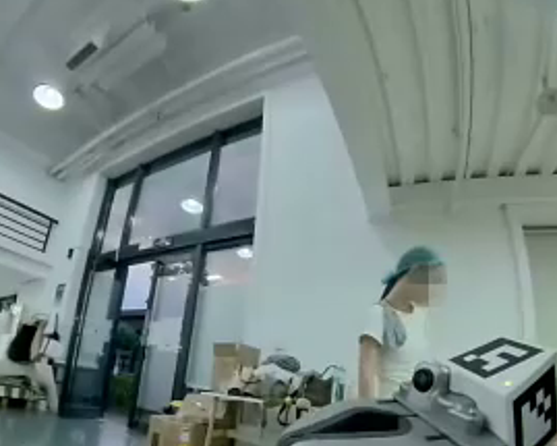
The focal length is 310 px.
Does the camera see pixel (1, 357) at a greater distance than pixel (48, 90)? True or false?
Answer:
false
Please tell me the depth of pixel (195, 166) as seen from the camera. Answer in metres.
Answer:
4.61
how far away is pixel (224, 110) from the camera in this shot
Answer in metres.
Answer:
4.43
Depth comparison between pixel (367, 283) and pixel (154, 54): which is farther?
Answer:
pixel (154, 54)
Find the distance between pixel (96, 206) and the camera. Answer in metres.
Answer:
4.92
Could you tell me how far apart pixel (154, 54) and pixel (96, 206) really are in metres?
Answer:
2.60
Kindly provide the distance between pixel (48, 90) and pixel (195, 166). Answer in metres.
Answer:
2.66
